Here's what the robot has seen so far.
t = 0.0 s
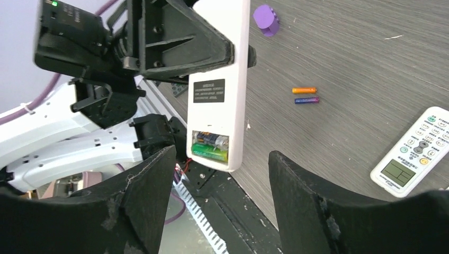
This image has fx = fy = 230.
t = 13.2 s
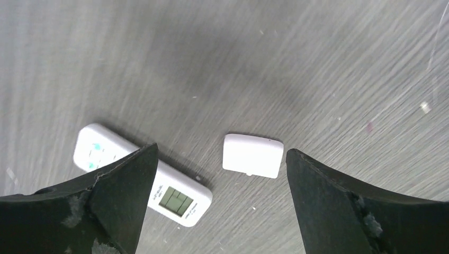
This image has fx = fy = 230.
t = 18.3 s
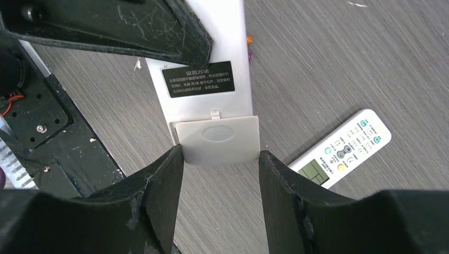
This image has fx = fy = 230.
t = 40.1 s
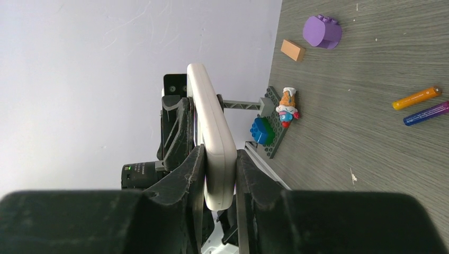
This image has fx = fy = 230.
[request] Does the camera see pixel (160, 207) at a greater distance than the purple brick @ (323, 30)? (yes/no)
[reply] No.
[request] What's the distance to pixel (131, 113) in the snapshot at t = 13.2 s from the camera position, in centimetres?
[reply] About 20.5 cm.
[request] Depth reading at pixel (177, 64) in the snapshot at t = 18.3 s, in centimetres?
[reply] Depth: 11.6 cm.
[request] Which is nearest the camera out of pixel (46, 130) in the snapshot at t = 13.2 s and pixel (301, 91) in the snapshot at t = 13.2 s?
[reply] Going with pixel (301, 91) in the snapshot at t = 13.2 s.
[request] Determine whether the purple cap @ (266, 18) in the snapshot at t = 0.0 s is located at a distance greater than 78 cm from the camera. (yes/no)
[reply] No.
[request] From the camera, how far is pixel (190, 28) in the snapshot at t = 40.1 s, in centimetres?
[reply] About 56.5 cm.
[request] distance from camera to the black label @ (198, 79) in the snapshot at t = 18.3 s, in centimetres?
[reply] That's 12.1 cm.
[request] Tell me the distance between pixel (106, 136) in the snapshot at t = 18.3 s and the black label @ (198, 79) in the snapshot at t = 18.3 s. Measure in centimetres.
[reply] Just about 23.1 cm.
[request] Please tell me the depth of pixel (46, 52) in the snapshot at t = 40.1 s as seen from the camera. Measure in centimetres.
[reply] About 50.8 cm.
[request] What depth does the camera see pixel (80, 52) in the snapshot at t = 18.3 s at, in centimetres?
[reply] I'd say 29.9 cm.
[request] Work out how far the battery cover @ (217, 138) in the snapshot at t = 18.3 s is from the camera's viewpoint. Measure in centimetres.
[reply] 14.3 cm or so.
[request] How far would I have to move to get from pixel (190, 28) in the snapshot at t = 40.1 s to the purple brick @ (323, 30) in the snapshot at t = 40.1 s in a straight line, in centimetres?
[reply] Roughly 33.5 cm.
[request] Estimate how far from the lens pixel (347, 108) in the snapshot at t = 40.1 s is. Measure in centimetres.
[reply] Close to 34.0 cm.
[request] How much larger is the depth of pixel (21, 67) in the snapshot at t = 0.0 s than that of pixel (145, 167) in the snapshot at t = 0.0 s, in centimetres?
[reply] Pixel (21, 67) in the snapshot at t = 0.0 s is farther by 40.6 cm.
